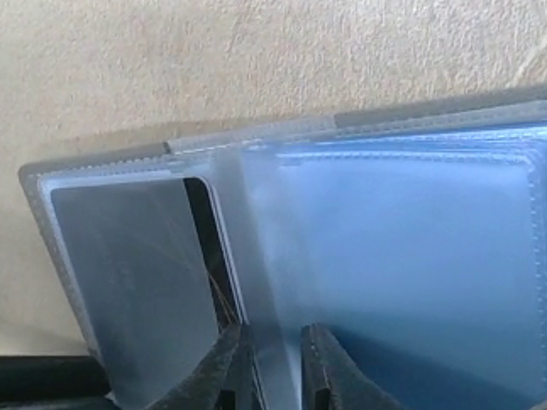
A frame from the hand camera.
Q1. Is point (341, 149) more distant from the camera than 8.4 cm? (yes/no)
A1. yes

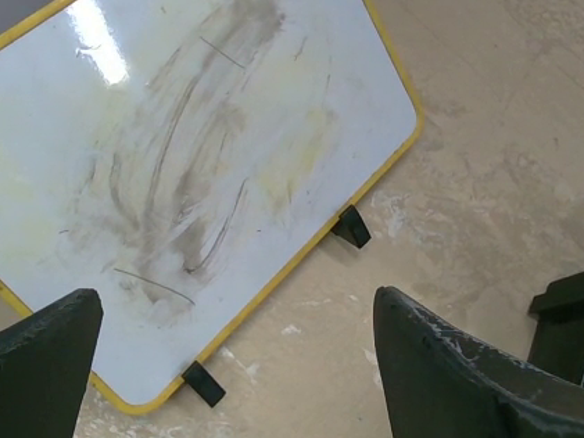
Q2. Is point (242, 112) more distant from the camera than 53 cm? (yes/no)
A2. no

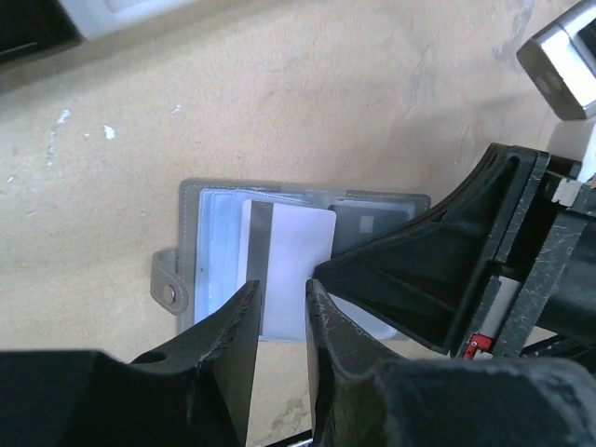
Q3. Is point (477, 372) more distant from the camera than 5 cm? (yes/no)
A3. no

